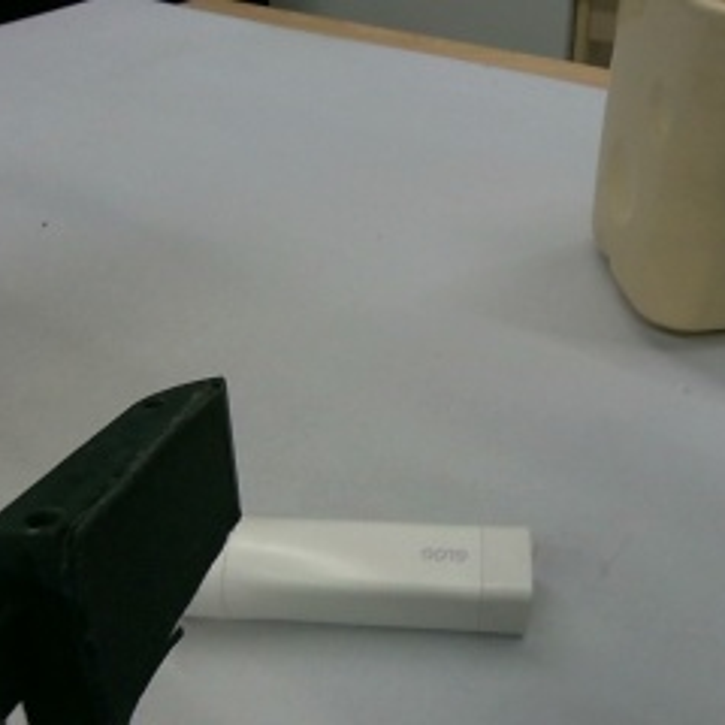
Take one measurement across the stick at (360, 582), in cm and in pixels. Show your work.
Real size ≈ 2.3 cm
Edge pixels: (358, 624), (364, 521)
Apparent size = sqrt((364 - 358)^2 + (624 - 521)^2) = 103 px
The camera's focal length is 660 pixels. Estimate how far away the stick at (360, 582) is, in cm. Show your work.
Distance from the camera = focal length * real size / apparent size = 660 * 2.3 / 103 = 14.7 cm
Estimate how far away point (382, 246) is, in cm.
28.7
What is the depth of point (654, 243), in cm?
21.6
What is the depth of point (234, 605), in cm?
14.7
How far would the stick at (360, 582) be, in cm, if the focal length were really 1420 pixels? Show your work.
Distance from the camera = focal length * real size / apparent size = 1420 * 2.3 / 103 = 31.7 cm
